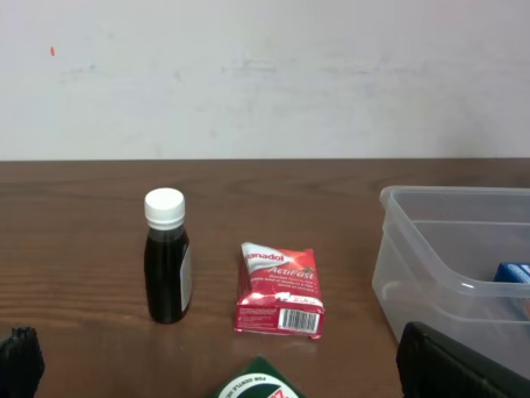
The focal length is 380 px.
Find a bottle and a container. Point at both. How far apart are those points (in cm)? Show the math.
Bottle: at (167, 243), depth ≈ 28.3 cm
Container: at (457, 228), depth ≈ 30.8 cm
Offset across the image ≈ 23.5 cm
Depth offset = 30.8 - 28.3 = 2.5 cm
Straight-line distance = √(offset across the image² + depth offset²) = √(23.5² + 2.5²) = 23.6 cm
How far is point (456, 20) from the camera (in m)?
0.516
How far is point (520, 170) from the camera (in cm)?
58.6
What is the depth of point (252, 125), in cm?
59.0
